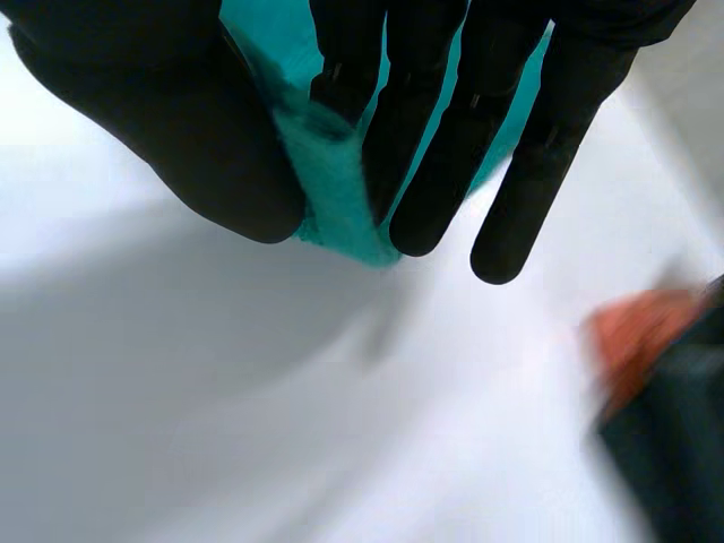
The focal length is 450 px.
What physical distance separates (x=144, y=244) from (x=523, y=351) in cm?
20.1

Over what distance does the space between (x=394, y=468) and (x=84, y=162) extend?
175mm

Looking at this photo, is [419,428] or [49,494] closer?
[49,494]

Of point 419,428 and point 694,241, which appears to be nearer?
point 419,428

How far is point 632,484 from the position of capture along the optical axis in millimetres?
238

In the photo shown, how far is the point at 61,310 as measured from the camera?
0.15m

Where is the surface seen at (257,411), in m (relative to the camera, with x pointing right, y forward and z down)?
(-0.038, 0.170, 0.055)

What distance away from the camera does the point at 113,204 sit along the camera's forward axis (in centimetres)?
16.9

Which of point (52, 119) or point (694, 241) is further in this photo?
point (694, 241)

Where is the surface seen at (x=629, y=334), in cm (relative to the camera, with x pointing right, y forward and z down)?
(16.1, 26.2, 3.9)

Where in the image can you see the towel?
(341,215)

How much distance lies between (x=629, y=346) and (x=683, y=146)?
406mm

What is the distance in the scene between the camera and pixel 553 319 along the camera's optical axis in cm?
27.6

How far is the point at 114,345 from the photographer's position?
6.07 inches

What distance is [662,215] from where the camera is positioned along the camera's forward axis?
0.45 m

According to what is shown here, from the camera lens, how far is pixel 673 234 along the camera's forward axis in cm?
44.8

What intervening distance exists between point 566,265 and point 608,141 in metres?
0.21

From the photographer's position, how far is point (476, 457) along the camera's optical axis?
210mm
